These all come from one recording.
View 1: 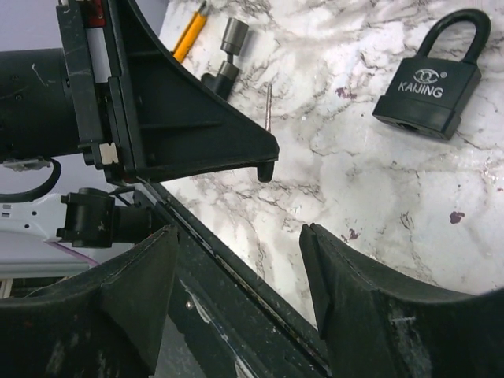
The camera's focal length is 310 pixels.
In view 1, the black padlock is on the right.
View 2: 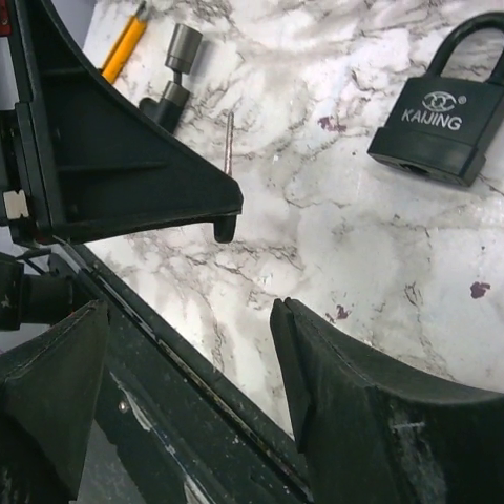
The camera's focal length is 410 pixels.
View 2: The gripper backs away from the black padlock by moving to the left.
